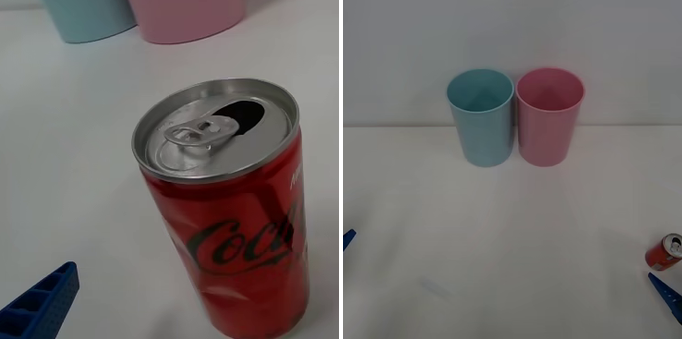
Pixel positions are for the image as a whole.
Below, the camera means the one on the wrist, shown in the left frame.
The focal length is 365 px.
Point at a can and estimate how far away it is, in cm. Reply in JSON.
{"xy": [226, 237], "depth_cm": 11.0}
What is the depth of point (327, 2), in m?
0.453
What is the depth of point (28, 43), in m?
0.598
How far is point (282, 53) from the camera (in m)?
0.370
